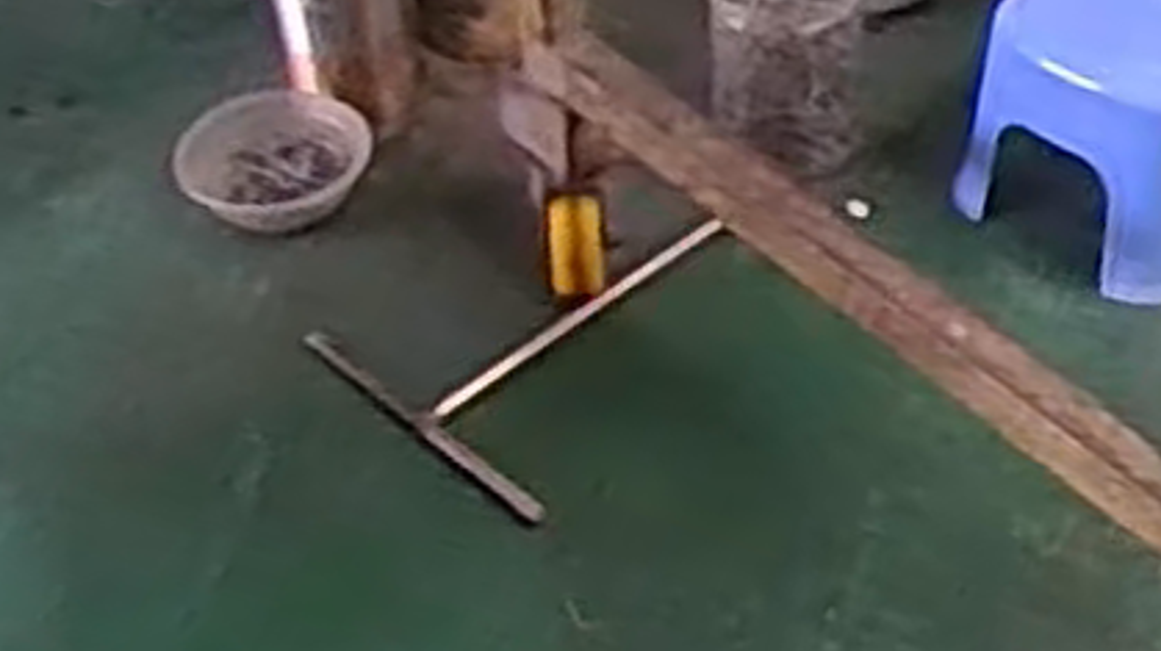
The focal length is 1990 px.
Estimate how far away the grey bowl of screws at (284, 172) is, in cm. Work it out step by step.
Opposite edges: (169, 164), (371, 162)
Real span: about 12.7 cm
Span in pixels = sqrt((371 - 169)^2 + (164 - 162)^2) = 202 px
Distance = focal length * real span / span in pixels = 1990 * 12.7 / 202 = 125.1 cm
